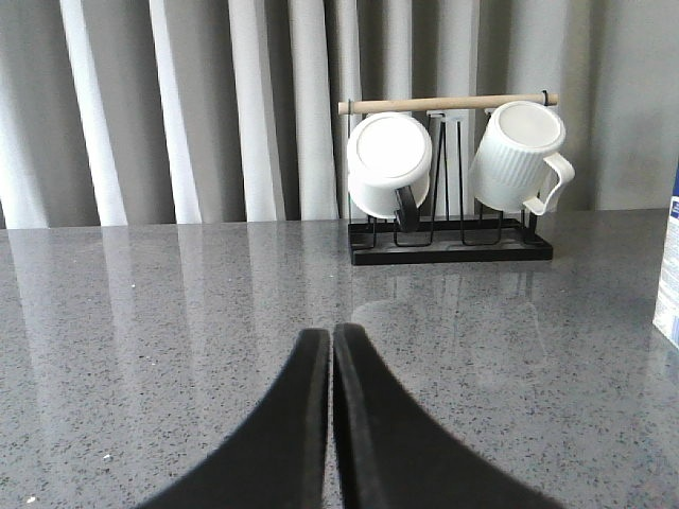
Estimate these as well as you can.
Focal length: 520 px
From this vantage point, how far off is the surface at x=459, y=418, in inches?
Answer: 12.6 inches
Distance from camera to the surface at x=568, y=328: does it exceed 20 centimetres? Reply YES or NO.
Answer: YES
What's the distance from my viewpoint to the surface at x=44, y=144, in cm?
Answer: 77.3 centimetres
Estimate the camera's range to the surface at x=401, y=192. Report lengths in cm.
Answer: 51.7 centimetres
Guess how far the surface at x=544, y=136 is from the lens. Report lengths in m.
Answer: 0.529 metres
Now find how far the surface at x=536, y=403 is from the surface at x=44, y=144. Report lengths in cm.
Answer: 74.8 centimetres
